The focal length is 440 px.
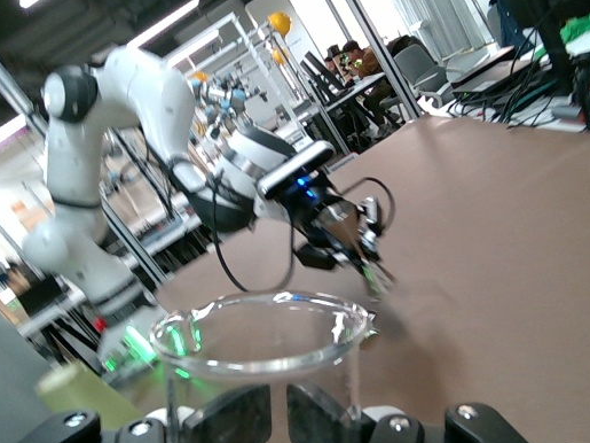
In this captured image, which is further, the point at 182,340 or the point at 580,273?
the point at 580,273

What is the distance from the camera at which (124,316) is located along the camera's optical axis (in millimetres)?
1019

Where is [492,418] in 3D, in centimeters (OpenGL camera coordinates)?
(4.4, -4.4, -9.8)

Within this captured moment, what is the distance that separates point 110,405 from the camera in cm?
48.6

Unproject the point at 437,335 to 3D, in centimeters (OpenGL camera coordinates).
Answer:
(18.0, -14.5, -55.5)

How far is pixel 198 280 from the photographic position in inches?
56.99

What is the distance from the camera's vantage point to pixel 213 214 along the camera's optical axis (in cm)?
64.8

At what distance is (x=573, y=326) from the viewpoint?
444 mm

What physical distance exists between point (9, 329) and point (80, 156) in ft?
4.370

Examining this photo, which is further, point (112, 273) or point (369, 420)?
point (112, 273)

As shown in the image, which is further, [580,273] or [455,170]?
[455,170]

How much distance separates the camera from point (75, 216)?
0.917m

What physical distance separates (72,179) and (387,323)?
62.9 centimetres

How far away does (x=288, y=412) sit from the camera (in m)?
0.103

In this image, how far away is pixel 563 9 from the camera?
39.10 inches

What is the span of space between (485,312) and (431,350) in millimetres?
82

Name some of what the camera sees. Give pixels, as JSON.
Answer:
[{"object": "single clear glass beaker", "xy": [268, 362]}]

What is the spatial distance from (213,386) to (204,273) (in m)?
1.408
